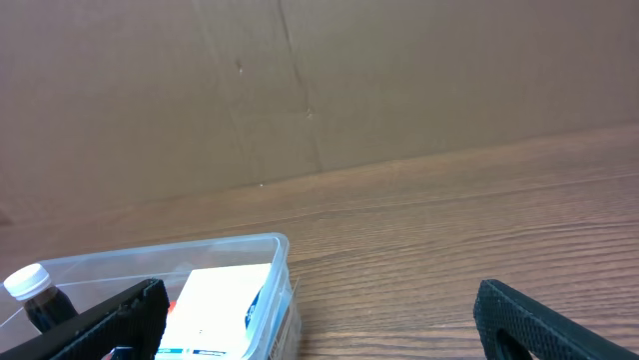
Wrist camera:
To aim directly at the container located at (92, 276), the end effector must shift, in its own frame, down.
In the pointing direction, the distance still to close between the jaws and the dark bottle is 16.1 centimetres.
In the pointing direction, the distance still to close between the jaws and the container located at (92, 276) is 21.7 centimetres.
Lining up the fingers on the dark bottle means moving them 26.5 centimetres to the left and 17.8 centimetres down.
